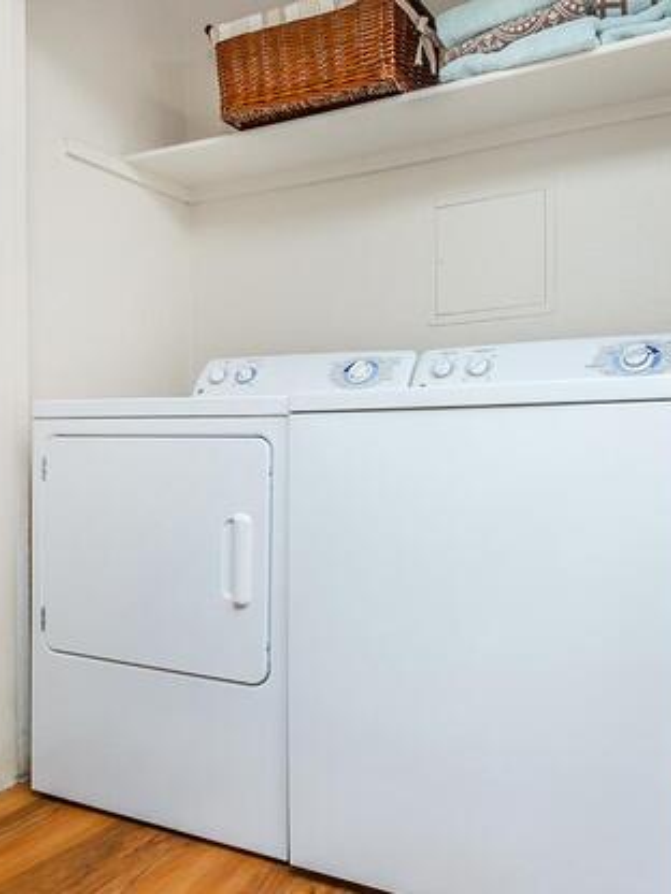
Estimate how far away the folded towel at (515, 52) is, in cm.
162.2
